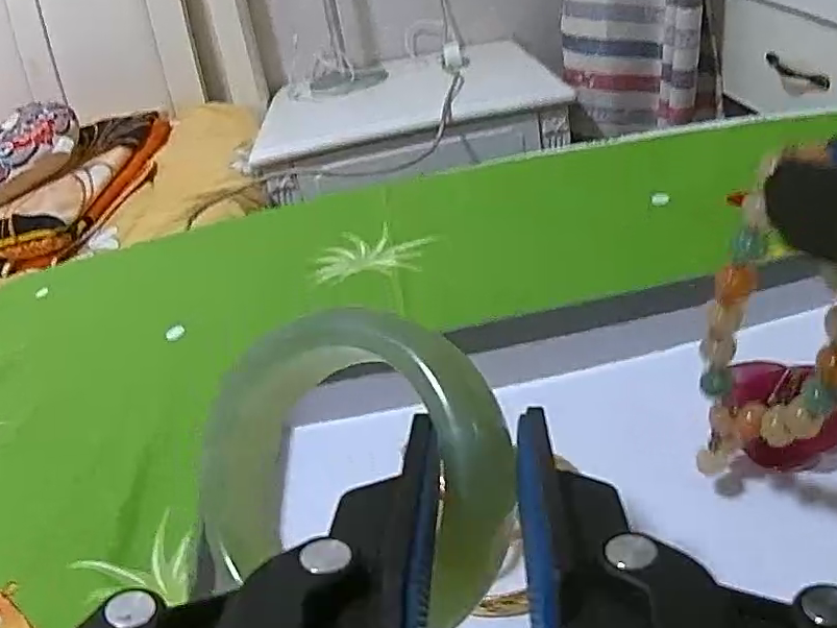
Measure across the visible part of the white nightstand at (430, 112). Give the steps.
Physical span ≈ 51.5 cm
Edges: (252, 150), (566, 85)
Apparent span = √((566 - 252)² + (150 - 85)²) = 321 px
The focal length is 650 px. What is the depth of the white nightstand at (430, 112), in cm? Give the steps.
Distance = focal length × physical span / apparent span = 650 × 51.5 / 321 = 104.3 cm
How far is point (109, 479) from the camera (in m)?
0.222
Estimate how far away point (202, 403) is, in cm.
25.7
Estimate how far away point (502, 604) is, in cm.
16.4
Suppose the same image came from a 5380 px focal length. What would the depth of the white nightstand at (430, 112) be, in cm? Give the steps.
Distance = focal length × physical span / apparent span = 5380 × 51.5 / 321 = 863.1 cm
